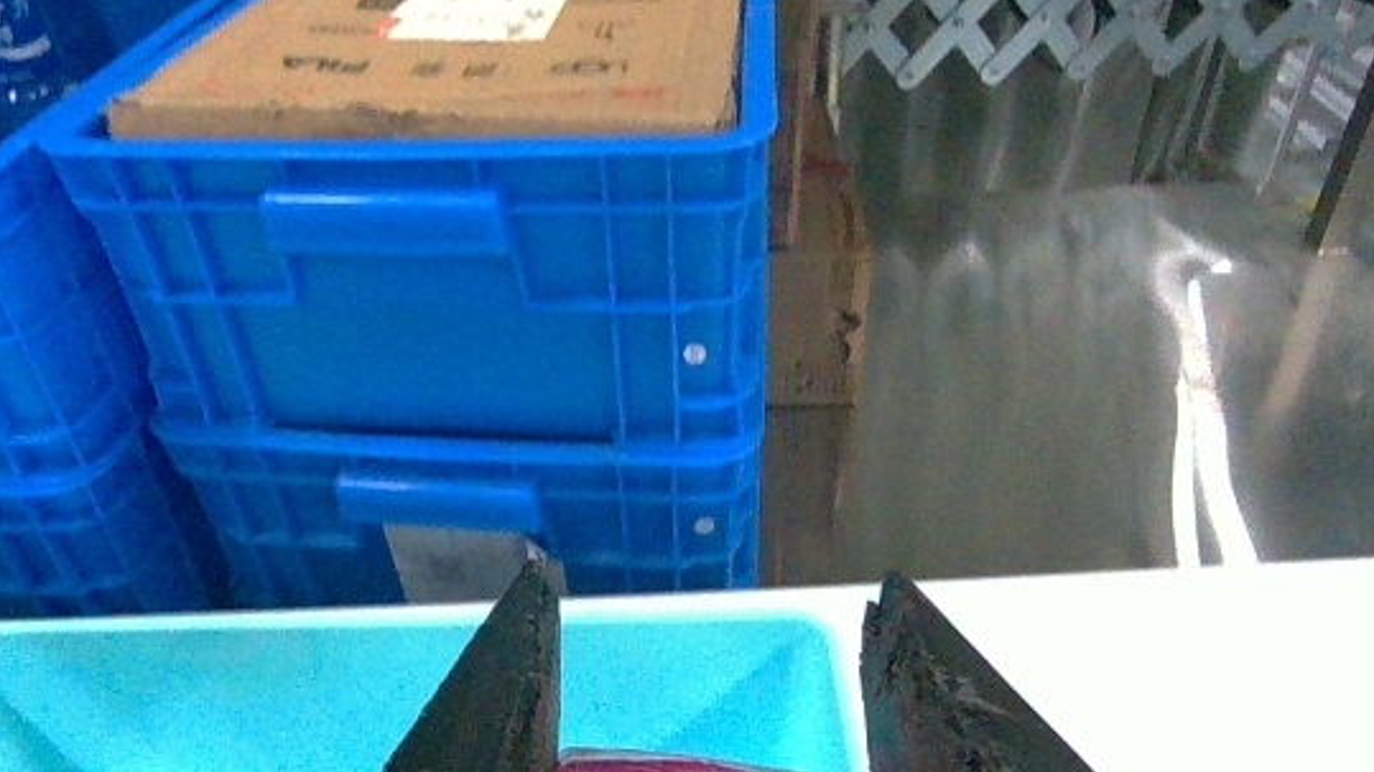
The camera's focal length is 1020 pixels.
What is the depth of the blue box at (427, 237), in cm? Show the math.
Real span ≈ 30.1 cm
Edges: (128, 295), (766, 172)
Apparent span = √((766 - 128)² + (295 - 172)²) = 650 px
Distance = focal length · real span / apparent span = 1020 · 30.1 / 650 = 47.2 cm
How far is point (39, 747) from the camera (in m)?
0.389
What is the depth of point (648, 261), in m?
0.440
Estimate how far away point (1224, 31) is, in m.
1.271
